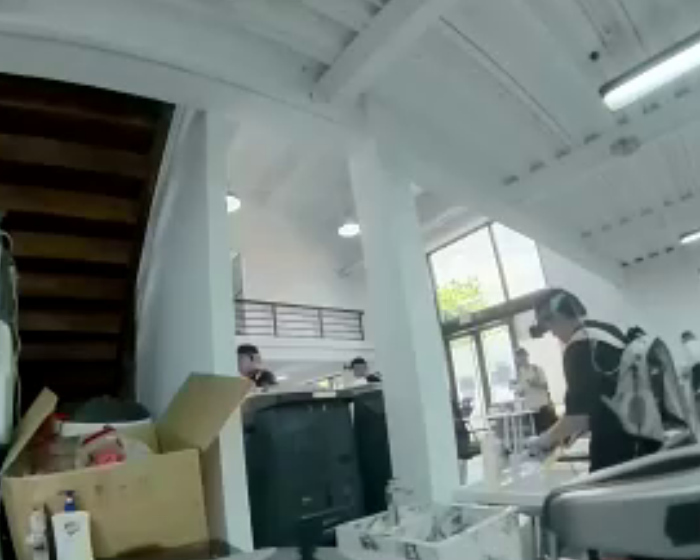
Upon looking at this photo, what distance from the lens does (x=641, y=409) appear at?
122.3cm

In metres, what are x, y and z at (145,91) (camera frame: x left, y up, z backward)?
(0.878, 0.880, -1.561)

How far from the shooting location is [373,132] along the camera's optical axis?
2146 mm

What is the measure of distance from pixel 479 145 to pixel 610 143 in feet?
3.222

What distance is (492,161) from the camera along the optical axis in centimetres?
296.1

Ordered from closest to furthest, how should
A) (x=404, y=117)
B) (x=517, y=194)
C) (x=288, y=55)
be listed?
1. (x=288, y=55)
2. (x=404, y=117)
3. (x=517, y=194)

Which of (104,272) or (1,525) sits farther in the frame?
(104,272)

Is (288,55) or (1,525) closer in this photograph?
(1,525)

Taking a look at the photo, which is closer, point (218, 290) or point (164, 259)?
point (218, 290)

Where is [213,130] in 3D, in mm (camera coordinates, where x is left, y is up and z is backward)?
(620, 721, -1740)

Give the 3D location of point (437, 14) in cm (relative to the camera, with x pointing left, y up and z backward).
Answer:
(-39.1, 113.7, -155.6)

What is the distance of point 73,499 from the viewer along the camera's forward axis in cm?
71.1

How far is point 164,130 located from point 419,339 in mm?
1636

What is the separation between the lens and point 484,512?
124.2cm

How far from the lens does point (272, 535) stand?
1.315 m

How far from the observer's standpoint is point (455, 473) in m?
1.625

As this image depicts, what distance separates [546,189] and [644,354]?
2095 mm

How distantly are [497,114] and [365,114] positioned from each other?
926mm

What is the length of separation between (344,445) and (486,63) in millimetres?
2147

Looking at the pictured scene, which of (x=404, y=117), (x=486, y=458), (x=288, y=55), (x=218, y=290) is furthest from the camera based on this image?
(x=404, y=117)

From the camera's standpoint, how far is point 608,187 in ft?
11.319

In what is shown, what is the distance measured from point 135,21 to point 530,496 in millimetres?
2446

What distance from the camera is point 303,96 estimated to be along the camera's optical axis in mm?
1893
